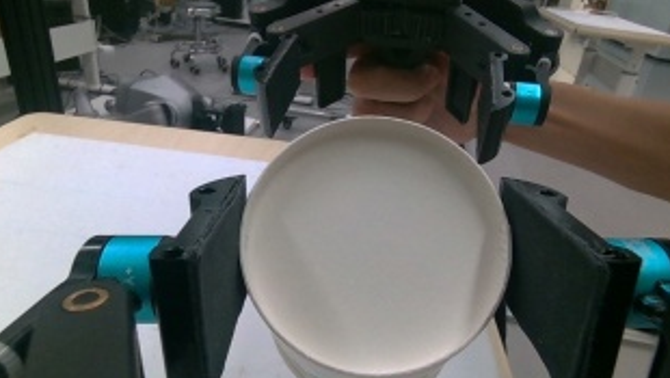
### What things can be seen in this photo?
A white cup, black gripper jaws with bright blue parts, a person's hand and arm, a white surface with a wooden edge, and a wheeled chair base in the background.

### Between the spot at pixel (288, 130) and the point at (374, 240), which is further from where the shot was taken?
the spot at pixel (288, 130)

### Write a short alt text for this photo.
A white cup held between black gripper jaws, with a person's hand and a second gripper behind it in a cluttered room.

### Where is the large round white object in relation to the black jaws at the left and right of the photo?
Between the two jaws

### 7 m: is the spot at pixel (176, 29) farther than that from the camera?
no

